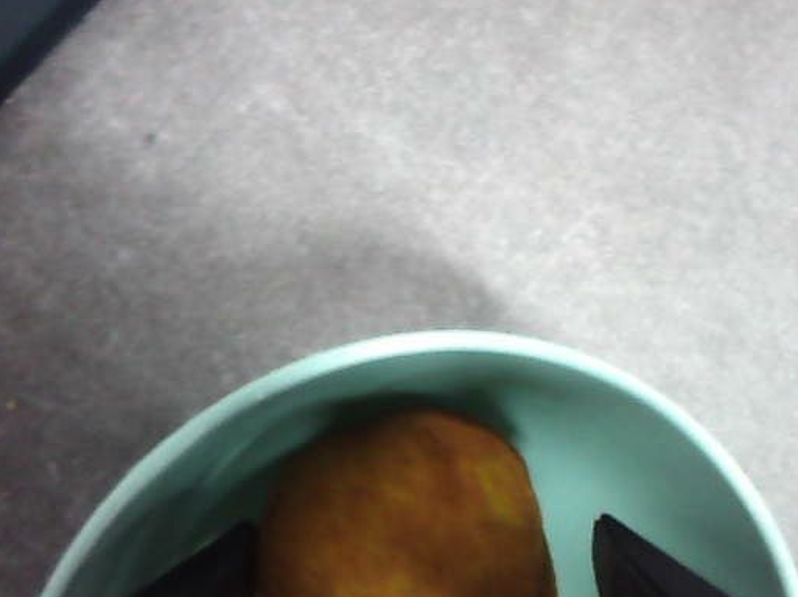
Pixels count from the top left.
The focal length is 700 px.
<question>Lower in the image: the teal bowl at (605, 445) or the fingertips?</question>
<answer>In the image, the fingertips appear lower than the teal bowl at (605, 445).</answer>
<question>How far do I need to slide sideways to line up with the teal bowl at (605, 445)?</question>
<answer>1.2 inches right, approximately.</answer>
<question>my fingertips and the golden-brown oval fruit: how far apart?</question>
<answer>The gap is 0.7 inches.</answer>
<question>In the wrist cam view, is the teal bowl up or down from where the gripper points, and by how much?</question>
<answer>The teal bowl is 0.5 inches up.</answer>
